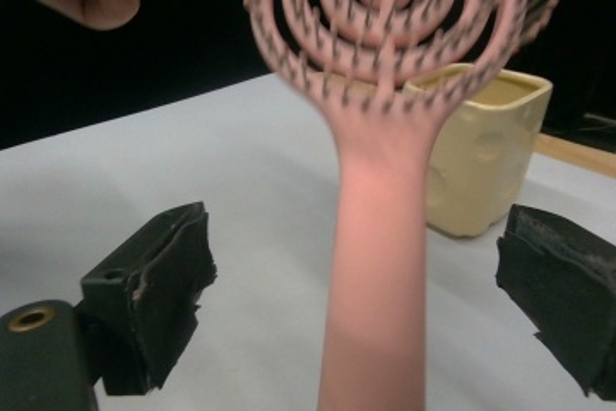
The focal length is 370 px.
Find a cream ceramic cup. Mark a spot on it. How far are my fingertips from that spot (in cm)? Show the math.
Where the fingertips would meet: at (345, 226), depth ≈ 11.2 cm
Cream ceramic cup: at (486, 139), depth ≈ 23.5 cm
Forward = object depth - fingertip depth = 23.5 - 11.2 = 12.3 cm
Right of the fingertips ≈ 9.9 cm
Down from the fingertips ≈ -4.8 cm
Total distance = √(forward² + right² + down²) = √(12.3² + 9.9² + (-4.8)²) = 16.5 cm
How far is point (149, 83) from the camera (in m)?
0.751
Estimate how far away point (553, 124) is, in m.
1.657
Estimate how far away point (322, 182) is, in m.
0.368
